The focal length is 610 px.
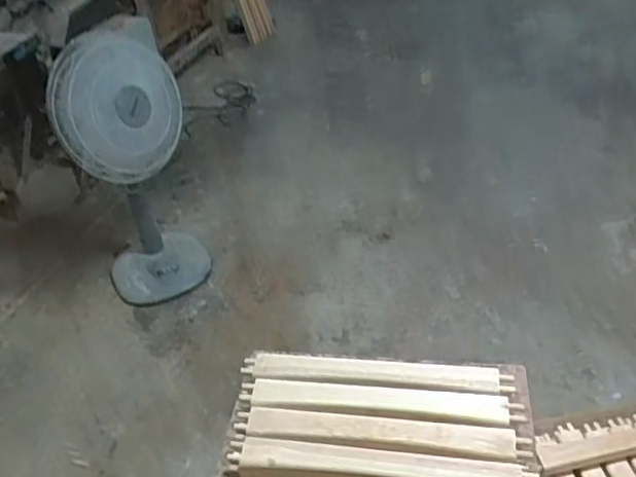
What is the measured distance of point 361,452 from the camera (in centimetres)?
82.9

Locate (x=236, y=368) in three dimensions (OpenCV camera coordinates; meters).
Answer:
(-0.243, 0.387, 1.820)

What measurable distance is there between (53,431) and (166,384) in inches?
12.85

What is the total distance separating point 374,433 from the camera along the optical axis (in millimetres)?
851

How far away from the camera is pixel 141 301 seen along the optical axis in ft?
6.824

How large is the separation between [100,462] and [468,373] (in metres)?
1.166

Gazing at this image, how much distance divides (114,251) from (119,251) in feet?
0.095

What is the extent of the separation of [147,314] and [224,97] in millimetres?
1182

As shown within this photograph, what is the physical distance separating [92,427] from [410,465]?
1209 millimetres

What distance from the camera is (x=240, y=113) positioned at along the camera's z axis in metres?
2.755

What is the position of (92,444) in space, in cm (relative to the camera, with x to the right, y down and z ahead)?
(-62.1, 56.7, 168.2)

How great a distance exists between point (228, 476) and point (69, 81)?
3.831 feet

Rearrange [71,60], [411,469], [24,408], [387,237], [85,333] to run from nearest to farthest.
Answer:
[411,469], [71,60], [24,408], [85,333], [387,237]

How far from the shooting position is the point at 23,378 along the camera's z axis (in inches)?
73.31

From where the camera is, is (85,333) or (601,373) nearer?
(601,373)

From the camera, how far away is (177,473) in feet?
5.317

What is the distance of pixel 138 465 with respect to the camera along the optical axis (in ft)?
5.344

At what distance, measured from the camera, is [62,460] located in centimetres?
163.7

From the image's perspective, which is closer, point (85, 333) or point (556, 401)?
point (556, 401)

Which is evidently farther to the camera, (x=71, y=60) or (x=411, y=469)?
(x=71, y=60)

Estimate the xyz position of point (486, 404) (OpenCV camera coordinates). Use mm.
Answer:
(238, 235, 864)

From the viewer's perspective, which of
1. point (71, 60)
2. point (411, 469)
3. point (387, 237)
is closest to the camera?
point (411, 469)

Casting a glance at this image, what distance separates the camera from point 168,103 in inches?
69.36
